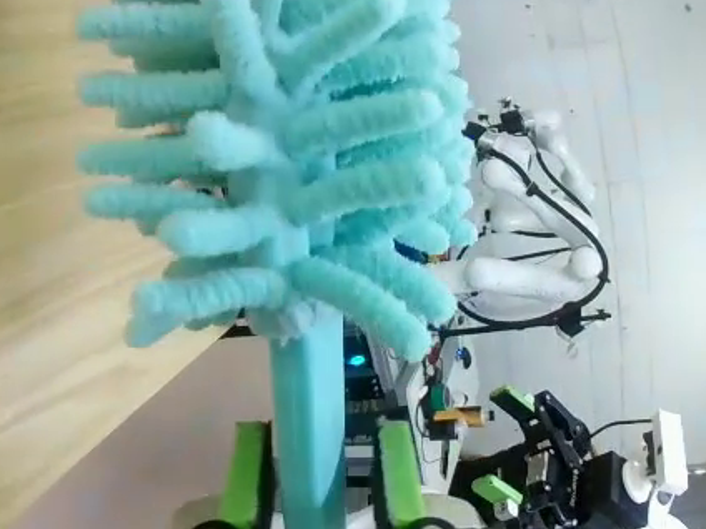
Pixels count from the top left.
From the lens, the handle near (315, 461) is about 12 centimetres away.
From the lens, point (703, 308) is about 305 centimetres away.
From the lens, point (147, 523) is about 64 centimetres away.
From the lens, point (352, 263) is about 11 centimetres away.
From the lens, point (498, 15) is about 298 centimetres away.
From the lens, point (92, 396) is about 18 centimetres away.
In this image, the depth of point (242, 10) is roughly 9 centimetres.
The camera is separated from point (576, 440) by 54 centimetres.
